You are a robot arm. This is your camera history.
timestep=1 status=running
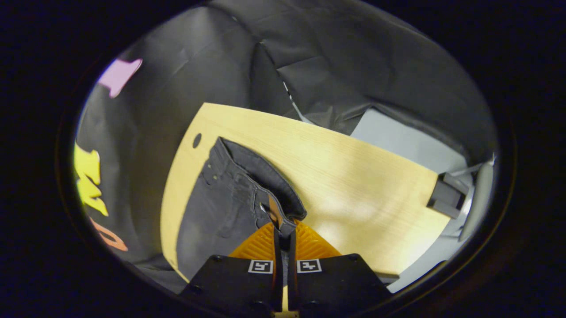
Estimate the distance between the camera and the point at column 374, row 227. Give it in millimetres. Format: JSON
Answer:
{"value_mm": 132}
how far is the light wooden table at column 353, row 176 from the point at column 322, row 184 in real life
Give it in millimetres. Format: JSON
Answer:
{"value_mm": 43}
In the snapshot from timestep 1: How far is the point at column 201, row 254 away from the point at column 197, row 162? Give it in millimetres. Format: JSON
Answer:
{"value_mm": 286}
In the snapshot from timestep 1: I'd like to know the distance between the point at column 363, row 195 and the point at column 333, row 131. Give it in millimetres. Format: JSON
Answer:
{"value_mm": 113}
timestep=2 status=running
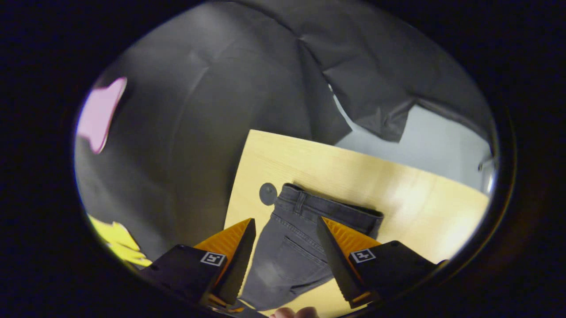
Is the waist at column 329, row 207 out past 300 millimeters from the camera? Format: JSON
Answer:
{"value": false}
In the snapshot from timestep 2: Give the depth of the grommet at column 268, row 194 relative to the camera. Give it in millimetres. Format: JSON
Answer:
{"value_mm": 303}
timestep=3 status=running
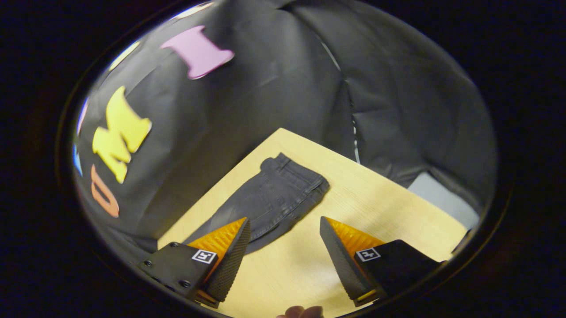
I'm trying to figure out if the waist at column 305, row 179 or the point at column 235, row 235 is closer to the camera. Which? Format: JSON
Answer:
{"value": "point at column 235, row 235"}
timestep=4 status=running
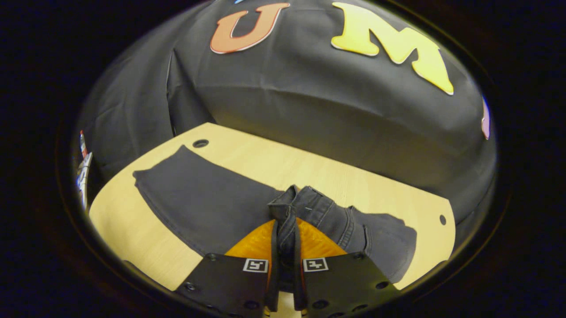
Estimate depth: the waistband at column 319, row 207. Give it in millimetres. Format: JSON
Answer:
{"value_mm": 189}
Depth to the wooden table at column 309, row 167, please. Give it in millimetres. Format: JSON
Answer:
{"value_mm": 352}
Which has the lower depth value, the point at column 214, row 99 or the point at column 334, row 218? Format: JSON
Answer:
{"value": "point at column 334, row 218"}
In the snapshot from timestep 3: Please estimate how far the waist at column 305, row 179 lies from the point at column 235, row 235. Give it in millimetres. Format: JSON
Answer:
{"value_mm": 163}
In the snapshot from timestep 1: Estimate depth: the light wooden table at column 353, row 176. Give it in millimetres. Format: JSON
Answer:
{"value_mm": 166}
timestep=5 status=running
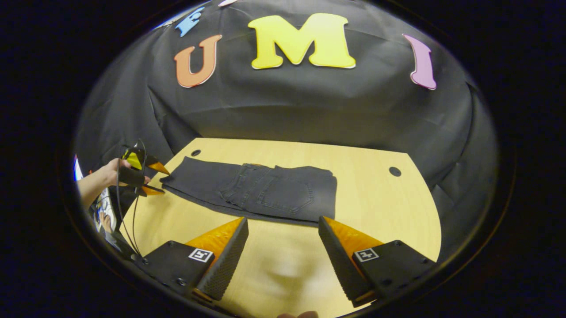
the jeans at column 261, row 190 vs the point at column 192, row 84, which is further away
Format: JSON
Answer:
{"value": "point at column 192, row 84"}
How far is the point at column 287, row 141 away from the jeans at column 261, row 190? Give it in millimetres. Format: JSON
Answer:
{"value_mm": 350}
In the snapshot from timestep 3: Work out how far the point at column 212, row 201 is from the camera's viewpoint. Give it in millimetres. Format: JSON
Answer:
{"value_mm": 354}
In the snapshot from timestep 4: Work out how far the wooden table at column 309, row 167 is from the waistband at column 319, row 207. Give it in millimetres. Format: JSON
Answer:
{"value_mm": 173}
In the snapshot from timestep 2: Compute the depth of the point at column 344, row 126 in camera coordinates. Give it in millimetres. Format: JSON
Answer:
{"value_mm": 858}
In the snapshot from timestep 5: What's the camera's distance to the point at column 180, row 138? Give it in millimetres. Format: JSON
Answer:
{"value_mm": 742}
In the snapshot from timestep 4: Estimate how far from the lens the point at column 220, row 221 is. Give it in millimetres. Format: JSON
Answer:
{"value_mm": 183}
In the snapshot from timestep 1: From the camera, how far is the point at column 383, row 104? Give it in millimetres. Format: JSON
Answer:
{"value_mm": 796}
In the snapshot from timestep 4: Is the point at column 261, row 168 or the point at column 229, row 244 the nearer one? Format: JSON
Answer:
{"value": "point at column 229, row 244"}
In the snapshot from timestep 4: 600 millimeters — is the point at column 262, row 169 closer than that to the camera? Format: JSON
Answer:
{"value": true}
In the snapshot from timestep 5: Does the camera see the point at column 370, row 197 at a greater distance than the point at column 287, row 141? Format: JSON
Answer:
{"value": false}
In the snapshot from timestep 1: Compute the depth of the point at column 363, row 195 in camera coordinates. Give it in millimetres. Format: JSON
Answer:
{"value_mm": 153}
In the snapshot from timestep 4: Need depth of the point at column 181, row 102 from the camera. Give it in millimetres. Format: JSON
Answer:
{"value_mm": 474}
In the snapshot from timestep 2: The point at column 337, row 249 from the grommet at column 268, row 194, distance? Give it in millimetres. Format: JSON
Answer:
{"value_mm": 233}
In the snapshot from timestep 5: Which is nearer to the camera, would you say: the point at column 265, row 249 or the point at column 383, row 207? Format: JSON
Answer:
{"value": "point at column 265, row 249"}
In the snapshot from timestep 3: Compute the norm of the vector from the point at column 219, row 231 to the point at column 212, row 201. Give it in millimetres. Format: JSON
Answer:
{"value_mm": 294}
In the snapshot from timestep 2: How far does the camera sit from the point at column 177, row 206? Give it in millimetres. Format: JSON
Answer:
{"value_mm": 266}
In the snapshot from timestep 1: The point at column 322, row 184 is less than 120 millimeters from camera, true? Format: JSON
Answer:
{"value": false}
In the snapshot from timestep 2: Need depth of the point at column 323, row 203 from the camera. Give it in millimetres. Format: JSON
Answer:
{"value_mm": 202}
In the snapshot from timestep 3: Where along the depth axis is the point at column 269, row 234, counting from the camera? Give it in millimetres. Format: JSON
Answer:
{"value_mm": 192}
